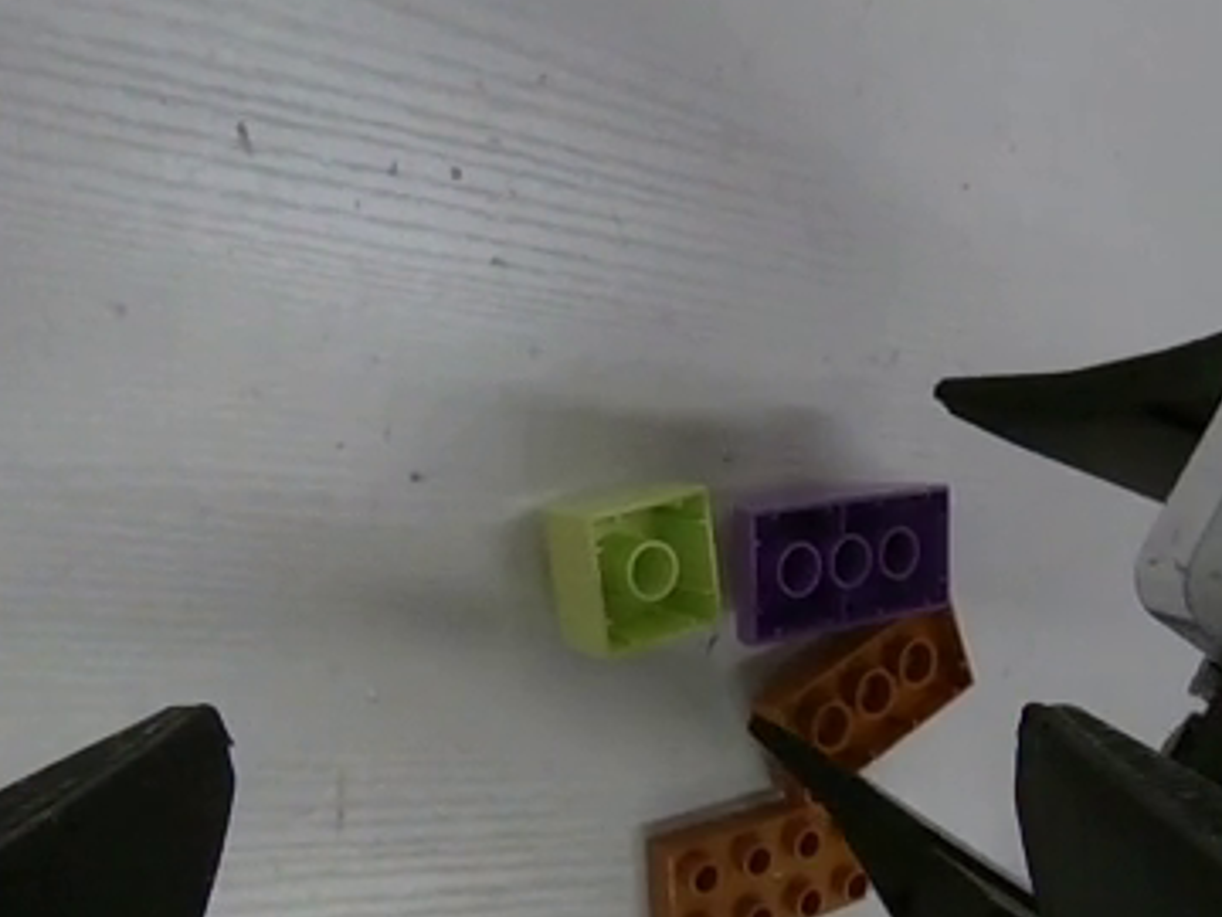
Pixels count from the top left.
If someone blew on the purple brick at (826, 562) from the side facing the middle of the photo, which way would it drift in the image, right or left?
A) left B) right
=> B
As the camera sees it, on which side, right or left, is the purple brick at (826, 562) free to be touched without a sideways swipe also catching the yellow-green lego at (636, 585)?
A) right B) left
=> A
